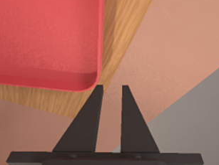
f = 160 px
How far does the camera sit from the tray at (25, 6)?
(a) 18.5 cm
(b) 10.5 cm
a

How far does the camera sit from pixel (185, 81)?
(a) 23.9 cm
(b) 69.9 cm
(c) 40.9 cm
a

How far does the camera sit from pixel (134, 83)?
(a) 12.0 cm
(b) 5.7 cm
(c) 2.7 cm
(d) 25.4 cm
d

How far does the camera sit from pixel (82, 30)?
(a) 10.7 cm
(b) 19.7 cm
b

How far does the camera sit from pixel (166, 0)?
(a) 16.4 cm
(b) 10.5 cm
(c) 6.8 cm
a

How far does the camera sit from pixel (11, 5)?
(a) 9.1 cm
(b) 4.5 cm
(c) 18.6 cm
c

